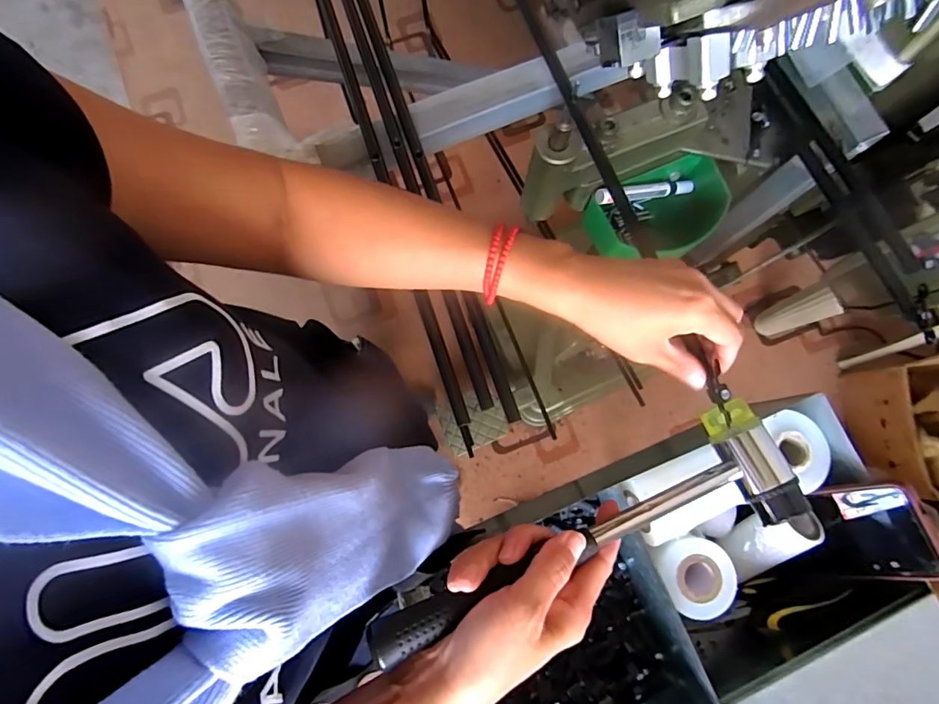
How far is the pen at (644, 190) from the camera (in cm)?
53.4
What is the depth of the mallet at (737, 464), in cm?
28.6
